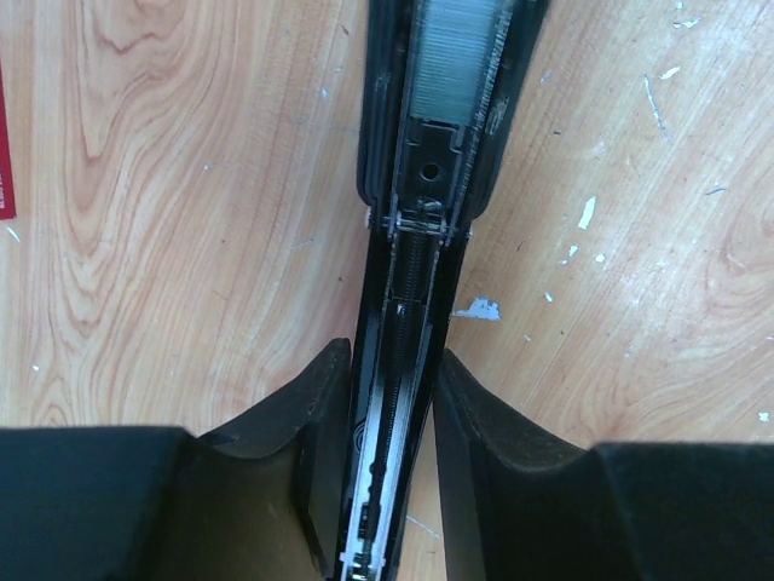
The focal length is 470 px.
**Determine whether the red-and-white box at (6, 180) is positioned to the right of the gripper in the frame. (yes/no)**
No.

**In gripper-forward terms, how far away is the red-and-white box from the tips? Use cm. No need to be exact.**
About 6cm, forward only.

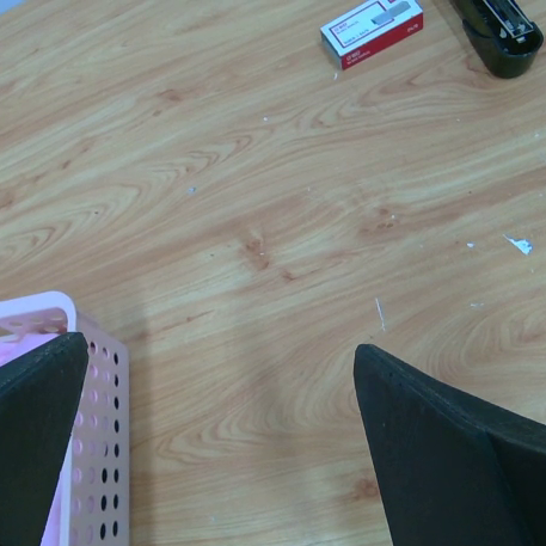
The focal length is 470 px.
**Determine whether the red-and-white box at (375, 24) is positioned to the right of the gripper in the frame. (yes/no)**
Yes.

**In gripper-forward terms, how far away is the red-and-white box from the tips? Use cm. No need to be exact.**
About 31cm, forward only.

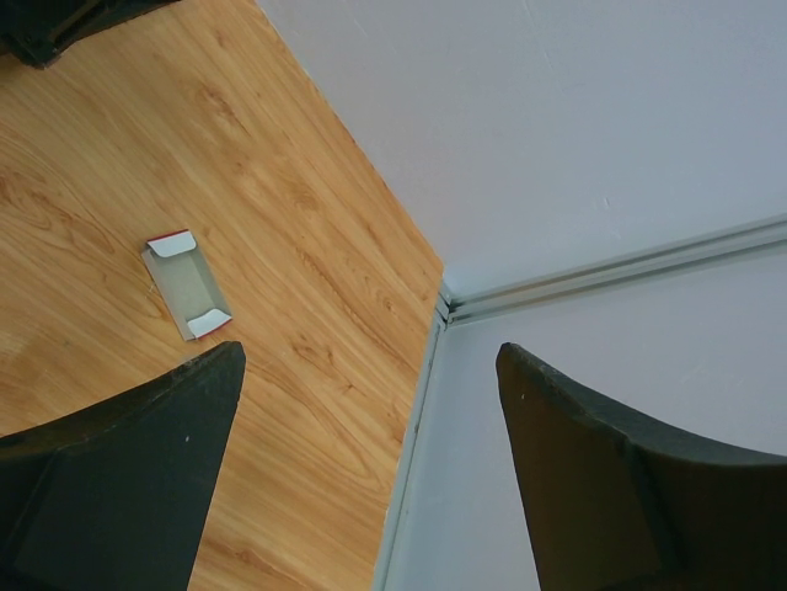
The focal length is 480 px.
**Determine whether the box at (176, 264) is positioned to the right of the gripper in the frame. (yes/no)**
No.

**In gripper-forward terms, how far away is the box from the tips? Use cm. No need to be exact.**
About 15cm, forward only.

